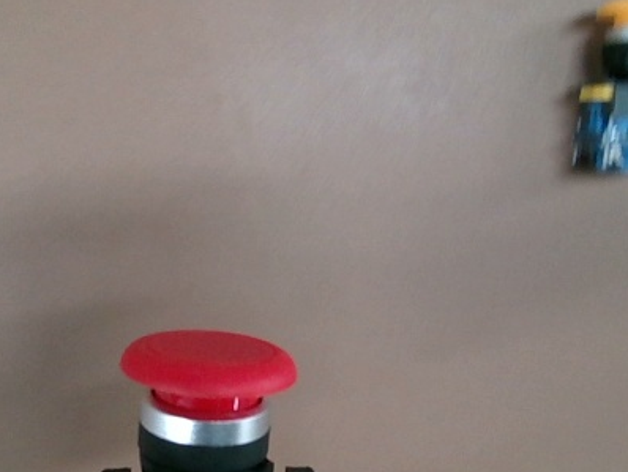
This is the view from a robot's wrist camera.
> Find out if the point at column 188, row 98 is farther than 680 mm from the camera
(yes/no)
no
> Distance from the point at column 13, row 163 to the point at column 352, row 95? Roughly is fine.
about 168 mm
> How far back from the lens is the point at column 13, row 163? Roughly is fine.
about 284 mm
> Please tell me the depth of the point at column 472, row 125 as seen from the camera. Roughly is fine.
about 315 mm
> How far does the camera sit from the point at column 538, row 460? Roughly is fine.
about 347 mm
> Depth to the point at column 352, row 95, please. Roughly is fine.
about 305 mm
